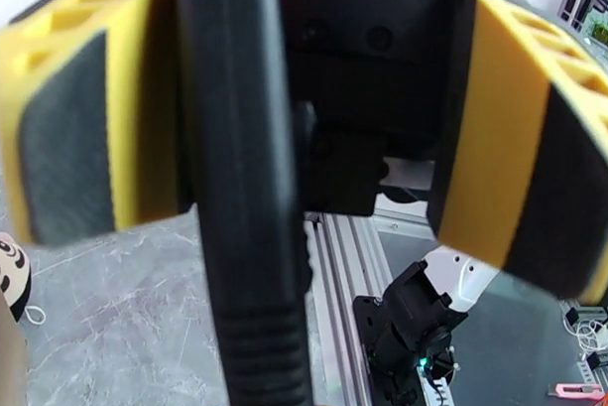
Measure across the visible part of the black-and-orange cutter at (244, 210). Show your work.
True size ≈ 1.4 cm
Opposite edges: (198, 216), (298, 204)
Apparent size = √((298 − 198)² + (216 − 204)²) = 101 px
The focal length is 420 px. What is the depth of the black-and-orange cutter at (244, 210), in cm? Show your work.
Distance from the camera = focal length × true size / apparent size = 420 × 1.4 / 101 = 5.8 cm
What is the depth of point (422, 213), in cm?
76.0
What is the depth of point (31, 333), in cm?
38.7
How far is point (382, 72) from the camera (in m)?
0.099
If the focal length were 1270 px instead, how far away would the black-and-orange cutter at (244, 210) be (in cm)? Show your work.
Distance from the camera = focal length × true size / apparent size = 1270 × 1.4 / 101 = 17.6 cm
